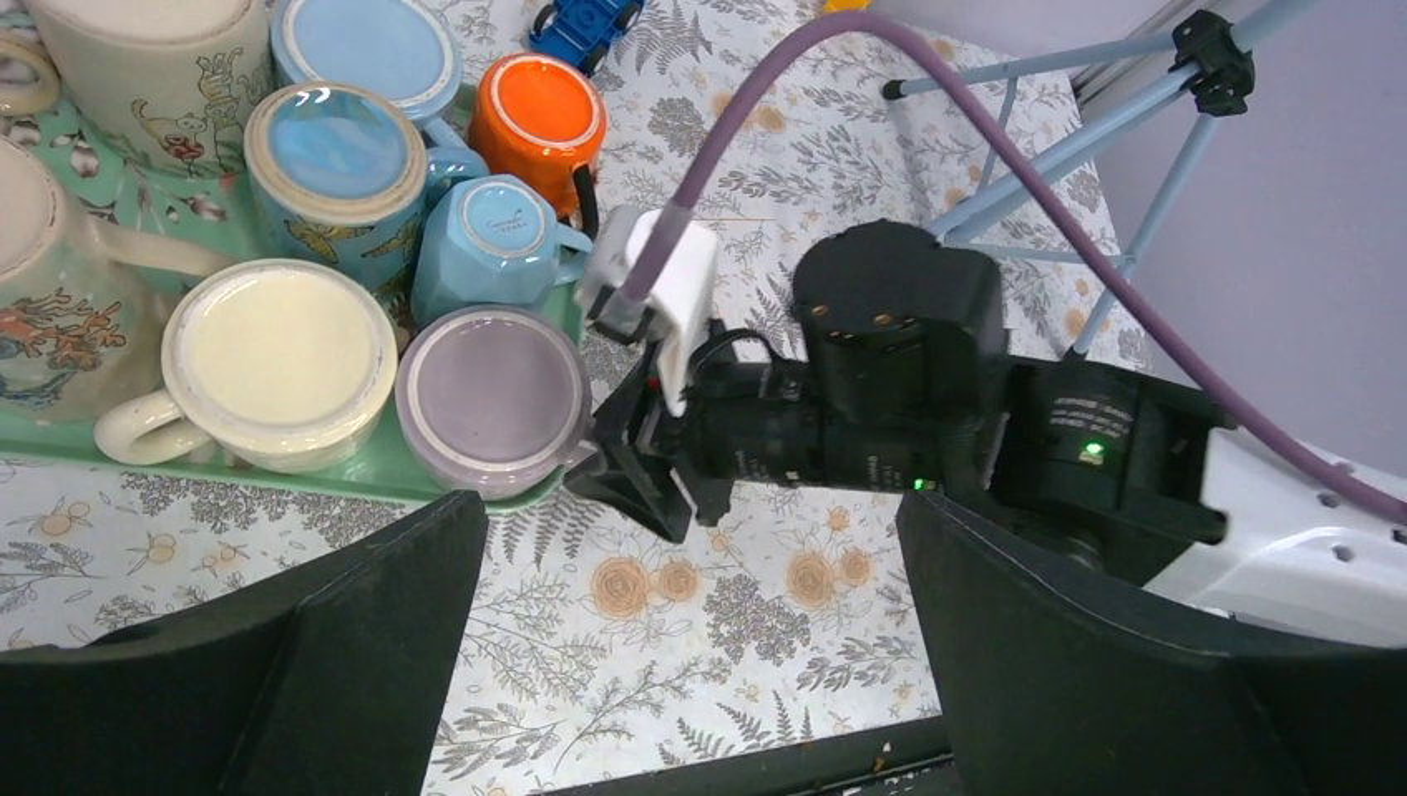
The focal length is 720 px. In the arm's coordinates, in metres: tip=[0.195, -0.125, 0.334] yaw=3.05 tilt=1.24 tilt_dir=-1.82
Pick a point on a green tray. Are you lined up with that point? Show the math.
Green tray: pixel (198, 211)
Spot straight below the gripper: (477, 597)
Offset right in the image ≈ -0.187 m
Offset up in the image ≈ 0.220 m
Image right, in the arm's axes = (cos(yaw), sin(yaw)) = (cos(3.05), sin(3.05)) = (-0.996, 0.091)
Image up, in the arm's axes = (-sin(yaw), cos(yaw)) = (-0.091, -0.996)
Move = offset right × image right + offset up × image up = -0.187 × (-0.996, 0.091) + 0.220 × (-0.091, -0.996) = (0.166, -0.236) m
Goal = tip + move = (0.195, -0.125) + (0.166, -0.236) = (0.361, -0.361) m
Length of the move = √(0.166² + (-0.236)²) = 0.289 m
Lined up (within 0.02 m)? 0.289 ≥ 0.02, so no
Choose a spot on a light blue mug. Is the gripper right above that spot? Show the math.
Light blue mug: pixel (500, 252)
Spot straight below the gripper: (477, 597)
Offset right in the image ≈ -0.022 m (measured in the arm's xy plane; from this camera angle, the point appears right of the landing spot)
Offset up in the image ≈ 0.170 m
Image right, in the arm's axes = (cos(yaw), sin(yaw)) = (cos(3.05), sin(3.05)) = (-0.996, 0.091)
Image up, in the arm's axes = (-sin(yaw), cos(yaw)) = (-0.091, -0.996)
Move = offset right × image right + offset up × image up = -0.022 × (-0.996, 0.091) + 0.170 × (-0.091, -0.996) = (0.006, -0.171) m
Goal = tip + move = (0.195, -0.125) + (0.006, -0.171) = (0.201, -0.296) m
Length of the move = √(0.006² + (-0.171)²) = 0.171 m
Lined up (within 0.02 m)? 0.171 ≥ 0.02, so no
